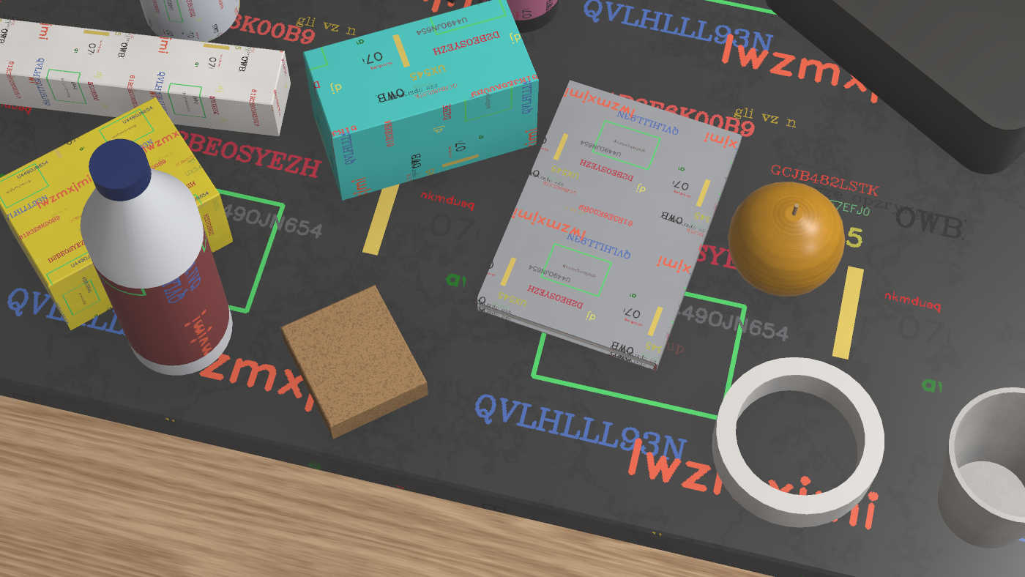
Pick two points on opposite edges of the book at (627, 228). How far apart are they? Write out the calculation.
Real span: about 11.9 cm
Edges: (523, 190), (699, 255)
Span in pixels = sqrt((699 - 523)^2 + (255 - 190)^2) = 188 px
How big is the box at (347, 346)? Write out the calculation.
Real span: about 7.6 cm
Edges: (327, 306), (382, 415)
Span in pixels = sqrt((382 - 327)^2 + (415 - 306)^2) = 122 px
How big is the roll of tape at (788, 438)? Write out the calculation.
Real span: about 9.8 cm
Edges: (719, 409), (875, 475)
Span in pixels = sqrt((875 - 719)^2 + (475 - 409)^2) = 169 px
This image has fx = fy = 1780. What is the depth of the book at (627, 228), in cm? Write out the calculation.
Distance from the camera = focal length * real span / span in pixels = 1780 * 11.9 / 188 = 112.7 cm
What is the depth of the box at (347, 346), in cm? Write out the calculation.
Distance from the camera = focal length * real span / span in pixels = 1780 * 7.6 / 122 = 110.9 cm
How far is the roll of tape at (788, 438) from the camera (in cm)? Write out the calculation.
Distance from the camera = focal length * real span / span in pixels = 1780 * 9.8 / 169 = 103.2 cm
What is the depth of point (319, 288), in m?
1.11
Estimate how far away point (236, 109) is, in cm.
113.8
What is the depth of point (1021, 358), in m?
1.10
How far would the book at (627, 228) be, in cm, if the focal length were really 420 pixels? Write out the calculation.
Distance from the camera = focal length * real span / span in pixels = 420 * 11.9 / 188 = 26.6 cm
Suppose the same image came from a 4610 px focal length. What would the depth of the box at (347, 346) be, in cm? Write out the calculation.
Distance from the camera = focal length * real span / span in pixels = 4610 * 7.6 / 122 = 287.2 cm
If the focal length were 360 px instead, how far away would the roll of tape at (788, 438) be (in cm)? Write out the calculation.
Distance from the camera = focal length * real span / span in pixels = 360 * 9.8 / 169 = 20.9 cm
